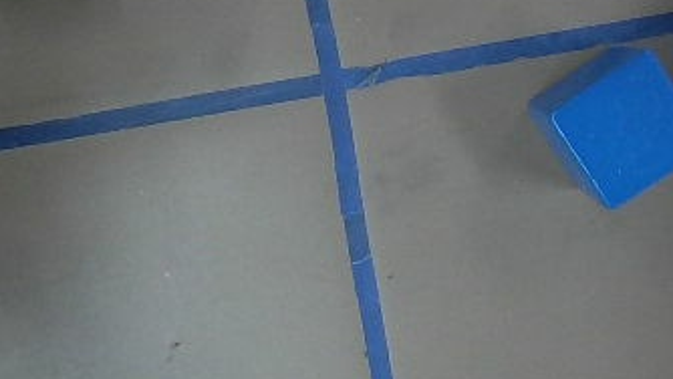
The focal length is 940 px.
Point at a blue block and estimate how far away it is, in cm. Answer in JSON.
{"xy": [619, 123], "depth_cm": 38.0}
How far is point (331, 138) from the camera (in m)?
0.430
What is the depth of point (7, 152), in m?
0.429
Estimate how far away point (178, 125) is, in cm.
42.8
